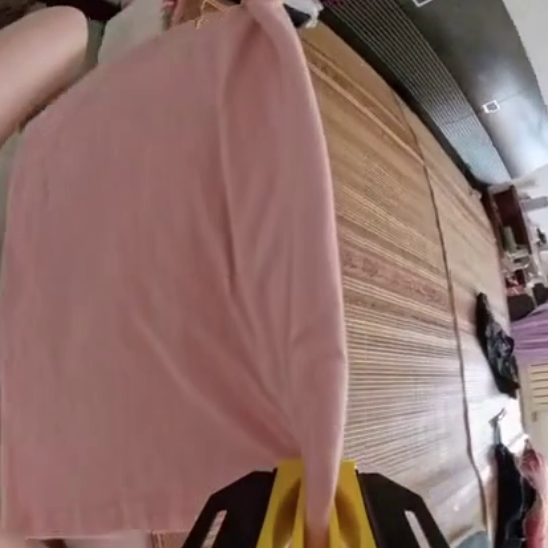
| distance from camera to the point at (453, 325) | 51.5 inches |
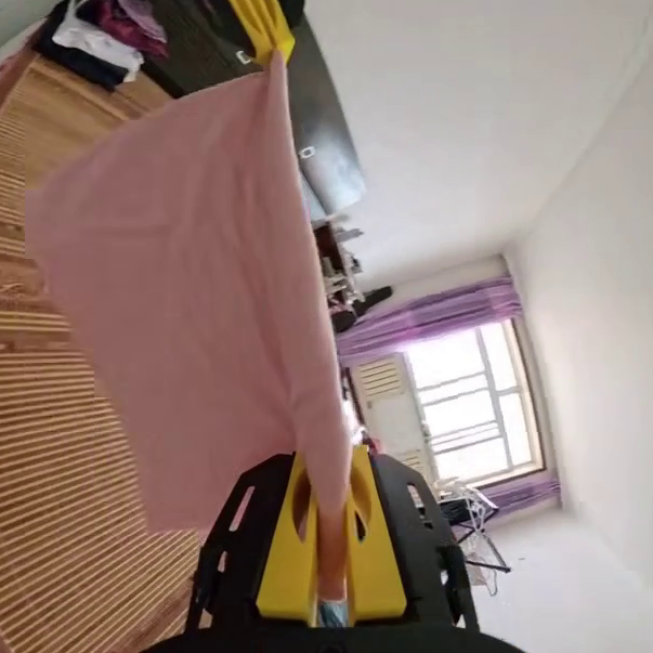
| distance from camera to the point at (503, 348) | 208.3 inches |
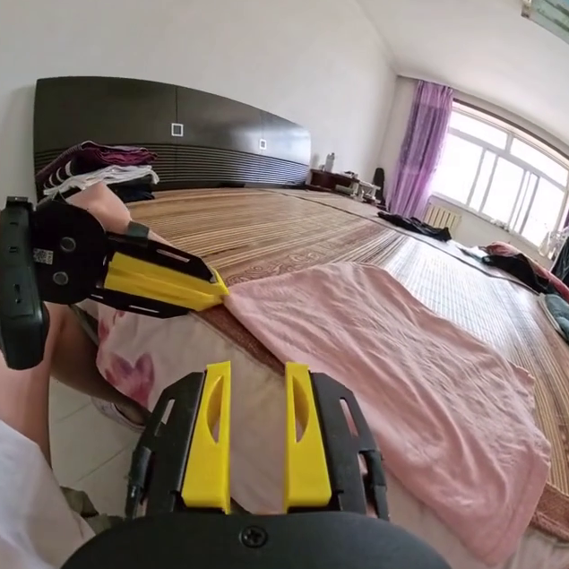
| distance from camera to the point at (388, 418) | 9.3 inches |
